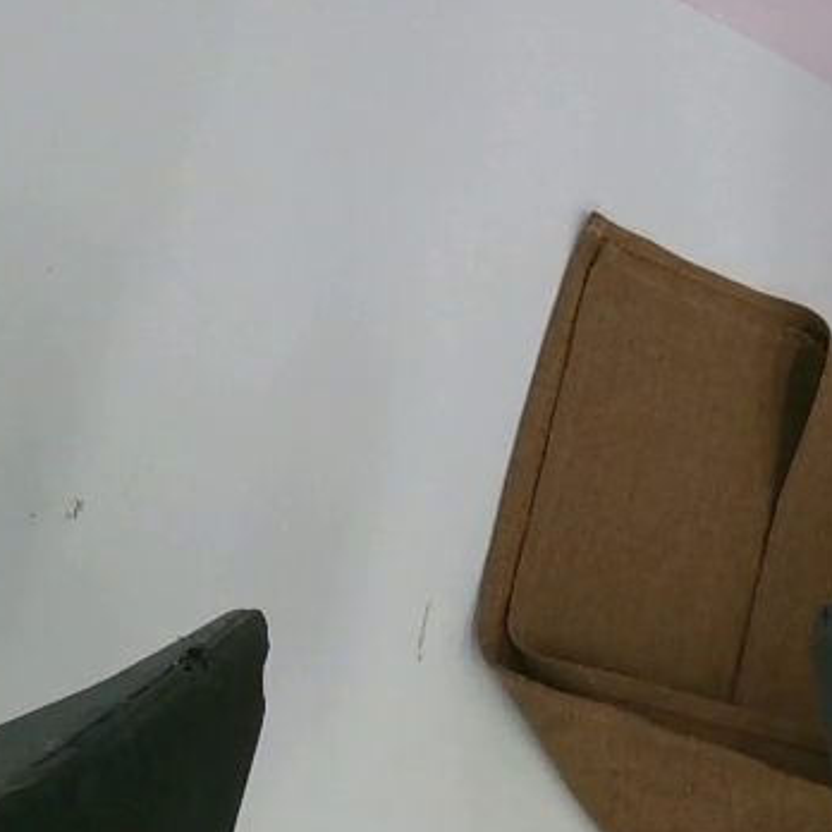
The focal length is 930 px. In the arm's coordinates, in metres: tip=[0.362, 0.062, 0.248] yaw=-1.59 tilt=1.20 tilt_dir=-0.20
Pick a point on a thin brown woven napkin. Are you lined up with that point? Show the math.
Thin brown woven napkin: at (701, 488)
Going straight down, the gripper lands at: (298, 711)
Error right in the picture: about 0.187 m
Error up in the picture: about 0.111 m
Picture right, in the arm's axes = (cos(yaw), sin(yaw)) = (cos(-1.59), sin(-1.59)) = (-0.019, -1.000)
Picture up, in the arm's axes = (-sin(yaw), cos(yaw)) = (1.000, -0.019)
Move = error right * picture right + error up * picture up = 0.187 * (-0.019, -1.000) + 0.111 * (1.000, -0.019) = (0.107, -0.189) m
New position = tip + move = (0.362, 0.062) + (0.107, -0.189) = (0.469, -0.127) m
Length of the move = sqrt(0.107^2 + (-0.189)^2) = 0.217 m
Lined up (within 0.02 m)? 0.217 >= 0.02, so no
